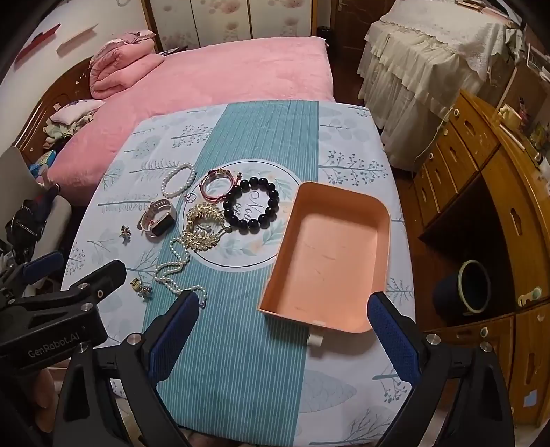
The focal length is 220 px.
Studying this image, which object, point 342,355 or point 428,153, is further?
point 428,153

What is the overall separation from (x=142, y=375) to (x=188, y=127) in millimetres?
537

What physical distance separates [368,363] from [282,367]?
0.355ft

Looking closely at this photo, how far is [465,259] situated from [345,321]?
4.040 ft

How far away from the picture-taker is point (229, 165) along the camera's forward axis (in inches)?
15.00

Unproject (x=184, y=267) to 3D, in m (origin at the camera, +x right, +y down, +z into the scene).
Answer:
(-0.132, 0.063, 0.289)

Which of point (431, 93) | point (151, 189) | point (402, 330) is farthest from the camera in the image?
point (431, 93)

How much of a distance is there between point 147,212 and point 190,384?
0.919 ft

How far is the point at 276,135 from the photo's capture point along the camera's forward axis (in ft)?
1.36

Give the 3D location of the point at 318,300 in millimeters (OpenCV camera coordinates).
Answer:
(54, 96, 252)

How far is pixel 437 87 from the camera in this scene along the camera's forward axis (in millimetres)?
642

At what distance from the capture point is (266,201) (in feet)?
1.09

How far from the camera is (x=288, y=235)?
277 mm

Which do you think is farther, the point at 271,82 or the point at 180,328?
the point at 271,82

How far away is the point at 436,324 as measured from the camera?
2.475 ft

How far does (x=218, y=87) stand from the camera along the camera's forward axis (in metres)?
0.84

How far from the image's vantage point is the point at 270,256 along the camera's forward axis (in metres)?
0.29

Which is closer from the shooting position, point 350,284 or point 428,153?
point 350,284

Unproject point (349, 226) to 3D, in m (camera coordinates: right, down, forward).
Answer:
(0.109, 0.003, 0.300)

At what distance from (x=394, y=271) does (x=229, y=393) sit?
277 mm

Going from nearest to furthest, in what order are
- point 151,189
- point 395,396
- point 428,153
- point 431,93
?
point 395,396 → point 151,189 → point 431,93 → point 428,153

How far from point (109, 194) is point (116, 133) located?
2.239 ft

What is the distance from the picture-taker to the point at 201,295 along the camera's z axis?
267 millimetres
